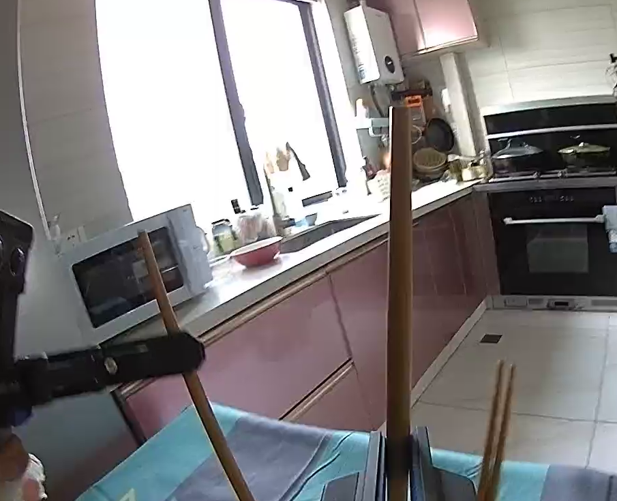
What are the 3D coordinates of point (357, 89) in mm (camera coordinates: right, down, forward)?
(261, -1018, 2492)

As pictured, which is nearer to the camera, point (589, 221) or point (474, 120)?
point (589, 221)

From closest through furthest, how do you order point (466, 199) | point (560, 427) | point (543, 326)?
point (560, 427) < point (543, 326) < point (466, 199)

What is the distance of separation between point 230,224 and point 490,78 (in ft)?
6.558

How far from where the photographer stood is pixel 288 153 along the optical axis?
5.564ft

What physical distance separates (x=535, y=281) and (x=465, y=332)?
21.04 inches

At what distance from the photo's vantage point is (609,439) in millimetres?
1066

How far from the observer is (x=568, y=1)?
1985 mm

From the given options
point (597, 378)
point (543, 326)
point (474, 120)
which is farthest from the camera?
point (474, 120)

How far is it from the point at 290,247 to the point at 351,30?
1637 millimetres

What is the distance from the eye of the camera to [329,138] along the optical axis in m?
2.531

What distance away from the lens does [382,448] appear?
101 mm

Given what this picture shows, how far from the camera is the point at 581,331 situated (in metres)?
1.816

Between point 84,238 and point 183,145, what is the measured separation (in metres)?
0.646

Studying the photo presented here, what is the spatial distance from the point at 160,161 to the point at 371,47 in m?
1.501

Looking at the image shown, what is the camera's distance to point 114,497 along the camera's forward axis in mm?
473

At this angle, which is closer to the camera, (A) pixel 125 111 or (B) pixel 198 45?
(A) pixel 125 111

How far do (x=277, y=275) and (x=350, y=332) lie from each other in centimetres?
38.1

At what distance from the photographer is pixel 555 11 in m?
2.069

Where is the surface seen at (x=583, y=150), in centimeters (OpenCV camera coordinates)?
(145.2, -63.6, 191.7)

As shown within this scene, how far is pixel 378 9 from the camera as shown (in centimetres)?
259.0

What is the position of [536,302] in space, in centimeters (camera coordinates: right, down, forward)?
(134.5, 27.0, 221.1)

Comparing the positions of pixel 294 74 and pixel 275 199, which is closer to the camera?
pixel 275 199
